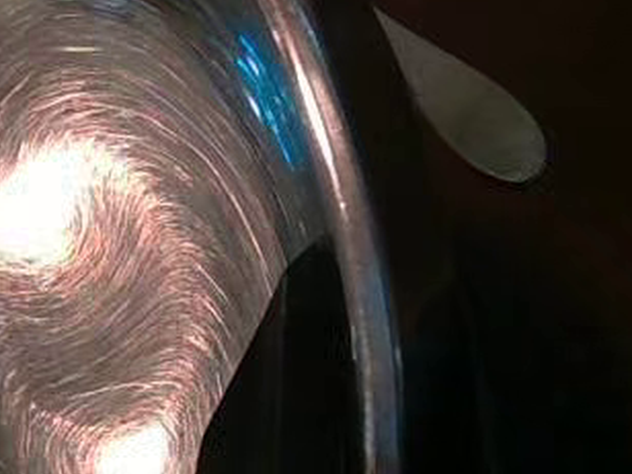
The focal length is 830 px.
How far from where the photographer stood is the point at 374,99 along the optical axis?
0.230 feet

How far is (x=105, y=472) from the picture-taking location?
128 mm

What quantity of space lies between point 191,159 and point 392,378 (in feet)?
0.19

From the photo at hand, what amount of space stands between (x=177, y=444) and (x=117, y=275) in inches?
1.02

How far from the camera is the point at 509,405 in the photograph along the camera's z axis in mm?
66

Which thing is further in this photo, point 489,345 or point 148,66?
point 148,66

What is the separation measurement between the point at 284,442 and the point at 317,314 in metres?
0.01

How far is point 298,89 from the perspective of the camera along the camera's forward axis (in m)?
0.07

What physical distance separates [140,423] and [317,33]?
77mm

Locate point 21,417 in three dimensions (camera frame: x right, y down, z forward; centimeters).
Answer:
(-4.6, 2.8, 13.3)

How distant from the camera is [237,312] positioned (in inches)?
4.56

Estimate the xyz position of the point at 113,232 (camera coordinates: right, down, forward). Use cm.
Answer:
(-3.0, -0.1, 12.4)

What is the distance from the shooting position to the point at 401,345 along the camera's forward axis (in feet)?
0.23

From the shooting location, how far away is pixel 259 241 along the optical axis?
0.364 feet

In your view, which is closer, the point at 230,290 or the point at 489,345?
the point at 489,345

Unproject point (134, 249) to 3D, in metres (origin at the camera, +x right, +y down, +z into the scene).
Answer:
(-0.027, 0.002, 0.123)

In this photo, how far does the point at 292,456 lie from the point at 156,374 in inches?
2.45

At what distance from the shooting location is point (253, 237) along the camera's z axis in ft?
0.37

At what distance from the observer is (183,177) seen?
0.385 feet
